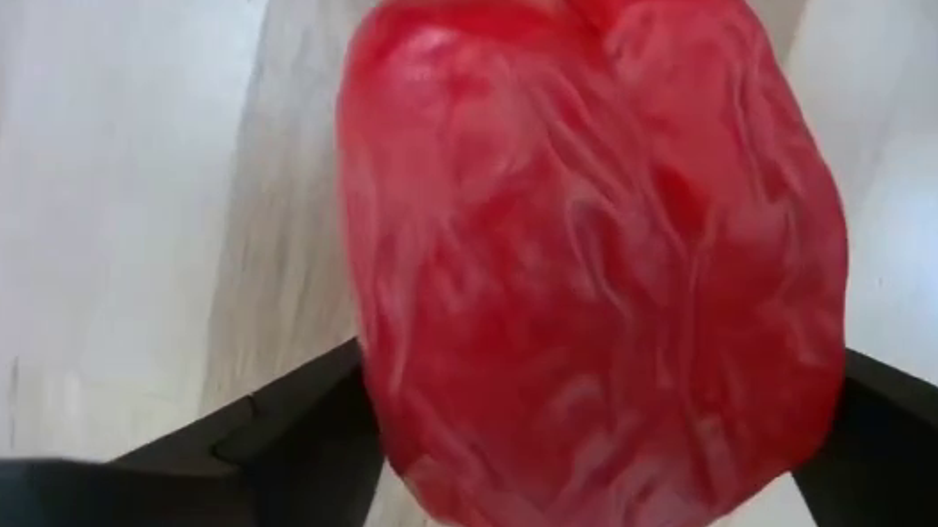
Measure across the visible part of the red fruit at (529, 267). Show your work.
Actual span: about 6.5 cm
Endpoints: (354, 292), (844, 224)
Span in pixels = sqrt((844 - 354)^2 + (292 - 224)^2) = 495 px
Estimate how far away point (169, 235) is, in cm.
11.9
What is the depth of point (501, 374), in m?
0.07
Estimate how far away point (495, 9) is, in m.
0.07
